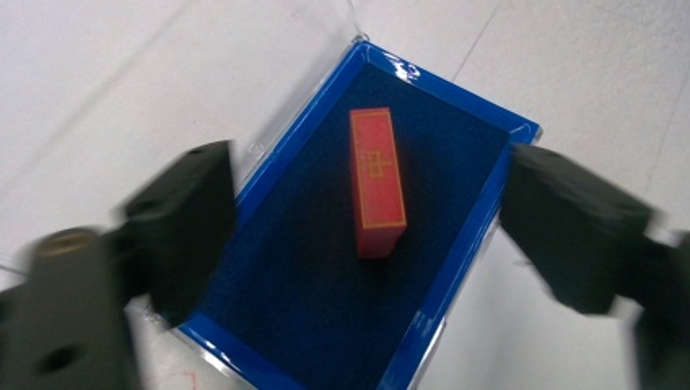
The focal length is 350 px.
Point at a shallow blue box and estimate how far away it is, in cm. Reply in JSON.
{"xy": [314, 319], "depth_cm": 11.5}
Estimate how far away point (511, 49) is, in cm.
17.0
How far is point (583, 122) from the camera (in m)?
0.156
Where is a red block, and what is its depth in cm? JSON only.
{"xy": [376, 190], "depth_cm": 9.6}
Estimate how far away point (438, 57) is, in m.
0.169
